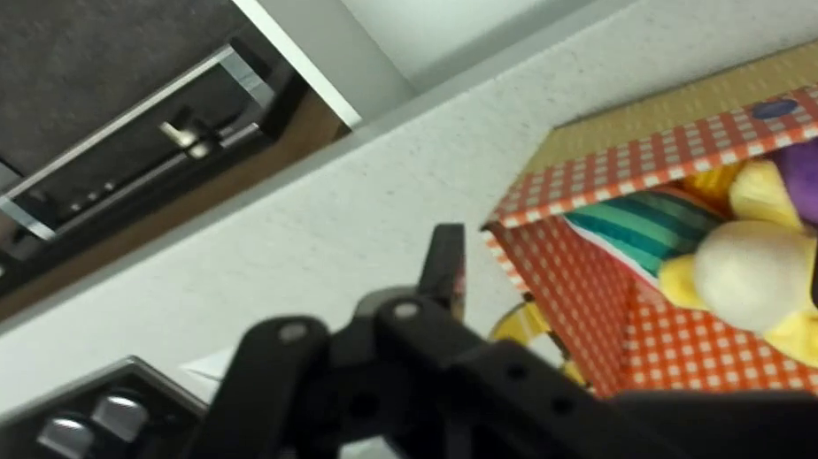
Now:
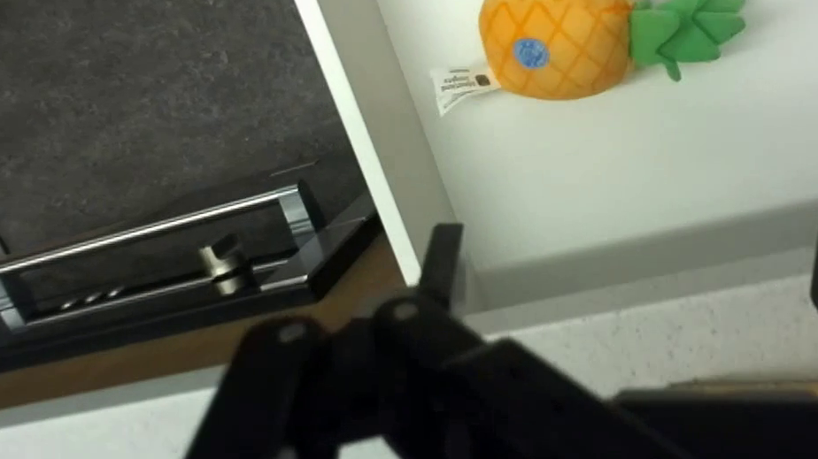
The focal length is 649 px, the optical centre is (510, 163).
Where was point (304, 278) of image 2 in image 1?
[256, 126]
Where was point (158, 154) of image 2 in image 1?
[117, 51]
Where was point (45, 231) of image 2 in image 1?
[51, 152]
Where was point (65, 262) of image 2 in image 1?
[64, 172]
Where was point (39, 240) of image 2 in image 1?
[50, 161]
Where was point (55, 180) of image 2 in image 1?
[36, 104]
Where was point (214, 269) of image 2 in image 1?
[180, 140]
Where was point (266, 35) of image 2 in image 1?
out of view
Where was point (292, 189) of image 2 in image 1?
[227, 50]
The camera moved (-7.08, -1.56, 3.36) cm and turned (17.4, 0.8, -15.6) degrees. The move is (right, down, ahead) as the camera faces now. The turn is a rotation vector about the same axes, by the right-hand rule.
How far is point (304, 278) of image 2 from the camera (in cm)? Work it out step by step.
Same point in image 1: (256, 126)
Lens distortion: small
Without the rotation = (256, 126) rotated by (-17.4, -0.8, 15.6) degrees = (235, 253)
Disparity in x = 235 - 304 = -69 px
Pixels from centre = 235 - 510 = -275 px
Depth = (focal length * move right - pixels from centre * move ahead) / disparity = (649 * (-7.08) - (-275) * 3.36) / (-69) = (-4594.92 - (-924)) / (-69) = -3670.92 / (-69) = 53.2 cm
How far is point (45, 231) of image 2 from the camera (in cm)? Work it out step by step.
Same point in image 1: (51, 152)
Lens distortion: small
Without the rotation = (51, 152) rotated by (-17.4, -0.8, 15.6) degrees = (25, 222)
Disparity in x = 25 - 45 = -20 px
Pixels from centre = 25 - 510 = -485 px
Depth = (focal length * move right - pixels from centre * move ahead) / disparity = (649 * (-7.08) - (-485) * 3.36) / (-20) = (-4594.92 - (-1629.6)) / (-20) = -2965.32 / (-20) = 148.3 cm
